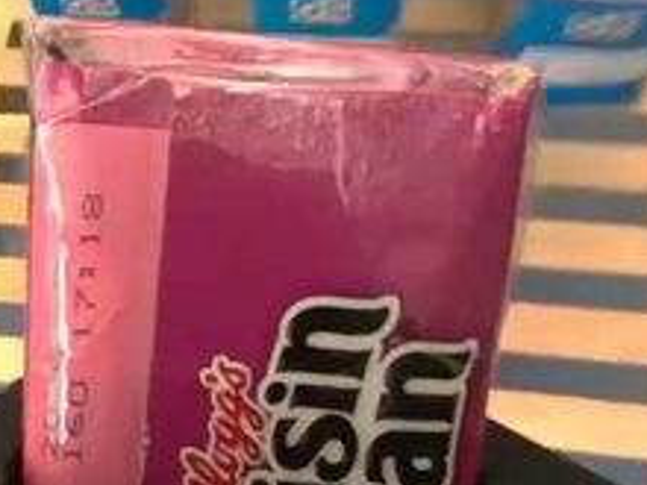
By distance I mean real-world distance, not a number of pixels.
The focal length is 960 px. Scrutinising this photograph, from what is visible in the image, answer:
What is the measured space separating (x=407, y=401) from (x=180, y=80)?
31 millimetres

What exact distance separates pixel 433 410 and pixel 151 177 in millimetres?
29

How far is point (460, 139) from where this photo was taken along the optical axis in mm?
76

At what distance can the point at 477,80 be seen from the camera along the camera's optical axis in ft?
0.251

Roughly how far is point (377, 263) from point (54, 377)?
0.027 meters

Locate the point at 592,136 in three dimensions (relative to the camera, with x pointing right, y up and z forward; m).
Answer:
(0.083, 0.034, 0.324)

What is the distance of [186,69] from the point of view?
73 mm

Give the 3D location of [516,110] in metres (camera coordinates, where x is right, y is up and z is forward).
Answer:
(0.014, 0.010, 0.077)

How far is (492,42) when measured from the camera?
326 millimetres

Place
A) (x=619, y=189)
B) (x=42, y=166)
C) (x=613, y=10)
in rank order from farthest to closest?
(x=619, y=189), (x=613, y=10), (x=42, y=166)

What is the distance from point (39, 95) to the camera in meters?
0.073

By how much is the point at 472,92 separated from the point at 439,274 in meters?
0.014

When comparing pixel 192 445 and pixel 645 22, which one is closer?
pixel 192 445

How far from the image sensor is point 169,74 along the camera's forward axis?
73 mm

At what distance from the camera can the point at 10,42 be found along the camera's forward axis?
1.114 ft

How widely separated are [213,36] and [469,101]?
0.020 meters

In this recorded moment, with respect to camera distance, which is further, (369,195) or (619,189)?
(619,189)

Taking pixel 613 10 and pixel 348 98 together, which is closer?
pixel 348 98

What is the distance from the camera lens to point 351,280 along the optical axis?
75 mm

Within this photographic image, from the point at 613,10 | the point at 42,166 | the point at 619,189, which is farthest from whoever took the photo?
the point at 619,189

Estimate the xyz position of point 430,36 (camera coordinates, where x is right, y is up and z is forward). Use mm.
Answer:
(34, 69, 334)

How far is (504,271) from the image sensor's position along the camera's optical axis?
0.079 meters
